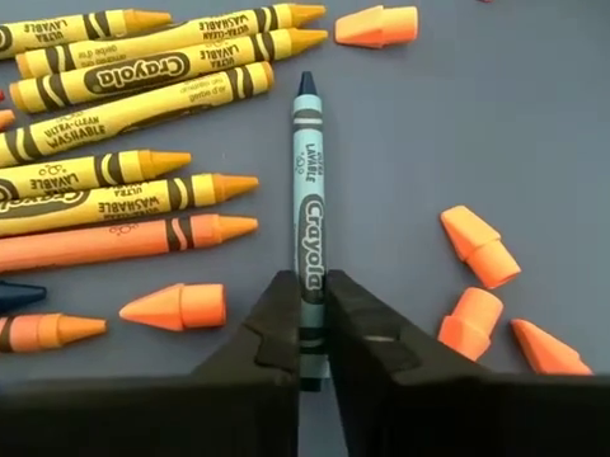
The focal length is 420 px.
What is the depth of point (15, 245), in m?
0.098
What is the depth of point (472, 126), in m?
0.130
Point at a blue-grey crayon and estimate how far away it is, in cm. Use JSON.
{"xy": [306, 216], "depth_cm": 11.1}
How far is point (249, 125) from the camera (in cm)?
12.0
